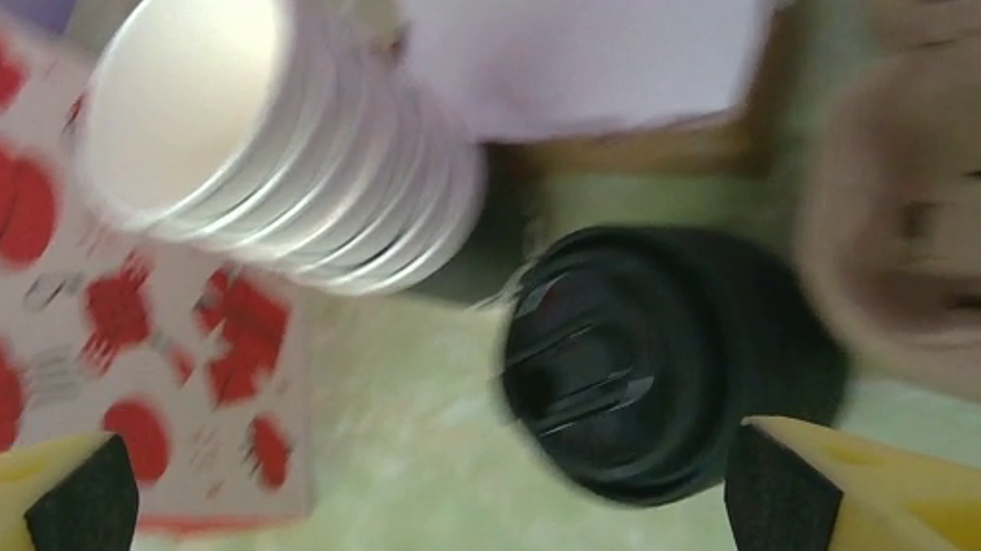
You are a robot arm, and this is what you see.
Putting the takeout cup at <192, 89> into the spot the black lids at <659, 358> currently occupies means moving it which way in the image, right or left? Answer: right
Told to pick the object farther right in the photo, which should the robot choose: the black lids at <659, 358> or the takeout cup at <192, 89>? Answer: the black lids
